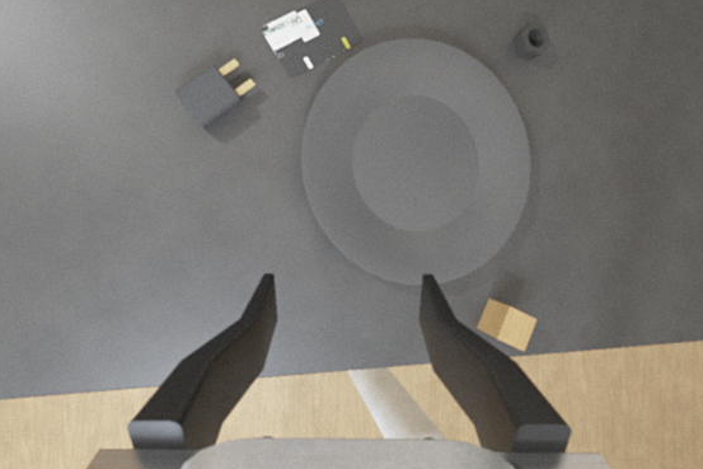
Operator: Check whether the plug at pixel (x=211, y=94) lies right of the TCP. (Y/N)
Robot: N
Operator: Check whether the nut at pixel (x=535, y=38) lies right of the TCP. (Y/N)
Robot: Y
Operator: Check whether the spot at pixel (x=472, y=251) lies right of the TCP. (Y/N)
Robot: Y
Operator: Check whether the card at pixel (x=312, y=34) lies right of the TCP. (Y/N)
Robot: N
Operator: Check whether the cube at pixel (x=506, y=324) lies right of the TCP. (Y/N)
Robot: Y
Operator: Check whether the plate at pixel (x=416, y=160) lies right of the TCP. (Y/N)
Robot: Y
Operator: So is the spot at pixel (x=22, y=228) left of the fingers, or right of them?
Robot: It's left for the spot at pixel (x=22, y=228).
